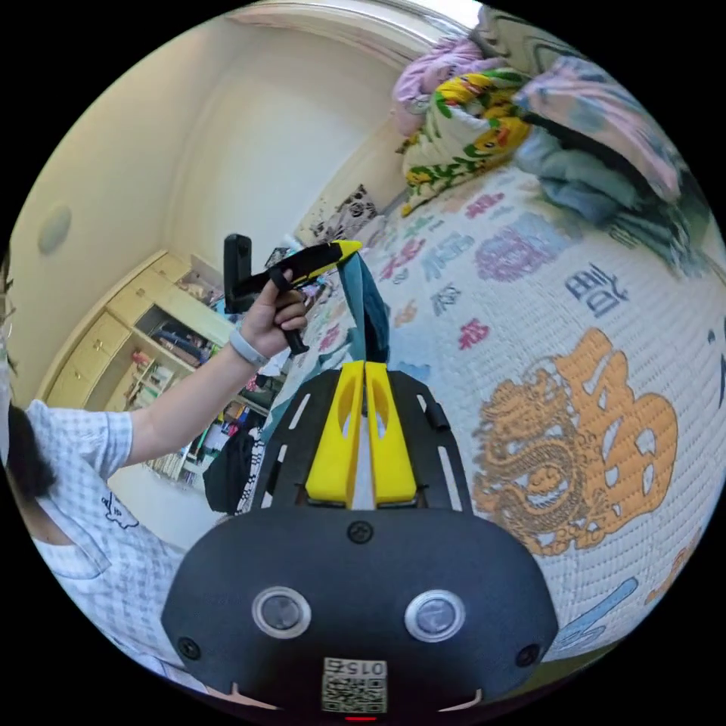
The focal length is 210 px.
distance from camera to point 470,187: 52 centimeters
point 269,290 or point 205,307 nearer camera: point 269,290
direct distance point 513,392–point 470,187: 77 centimeters
point 269,290 ↔ point 205,307 distance: 284 centimeters
point 513,392 distance to camera: 17 centimeters
lens-to-point 361,219 distance: 144 centimeters
